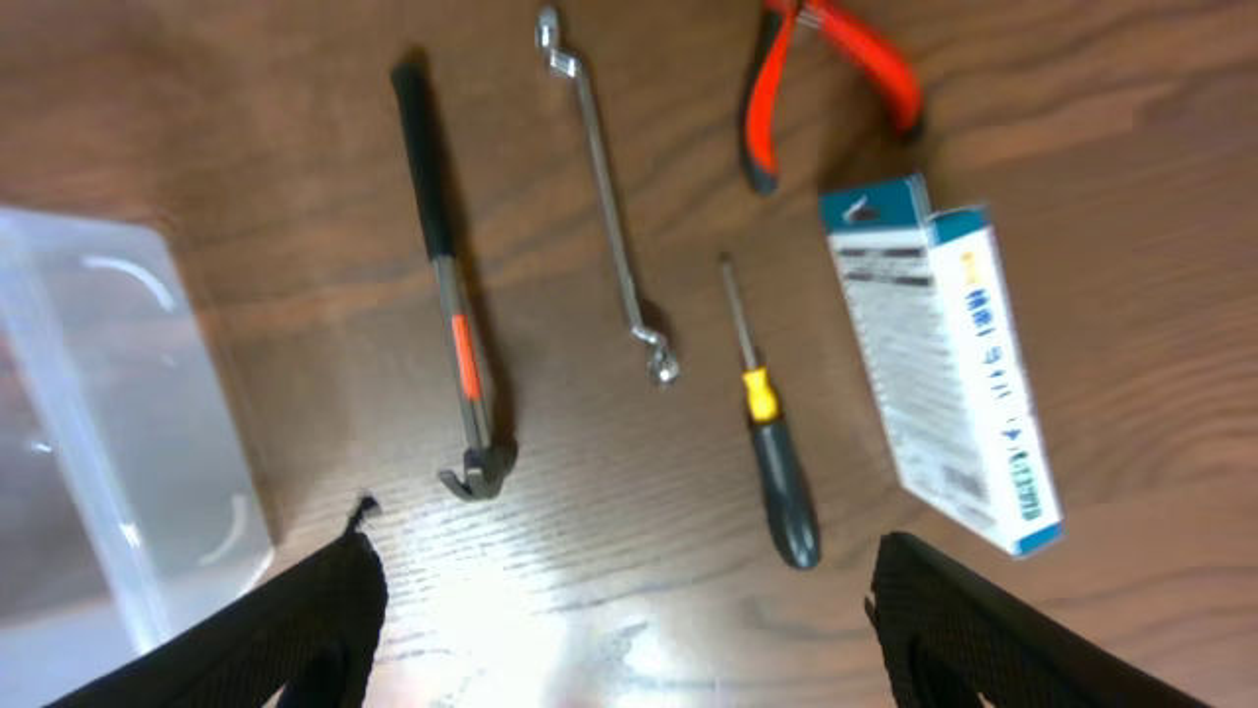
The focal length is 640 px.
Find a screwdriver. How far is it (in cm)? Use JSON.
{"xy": [789, 502], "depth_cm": 29.3}
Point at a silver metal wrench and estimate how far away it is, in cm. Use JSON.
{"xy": [565, 65], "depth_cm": 26.9}
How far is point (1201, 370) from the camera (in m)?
0.313
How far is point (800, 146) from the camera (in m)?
0.284
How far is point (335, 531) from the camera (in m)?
0.303
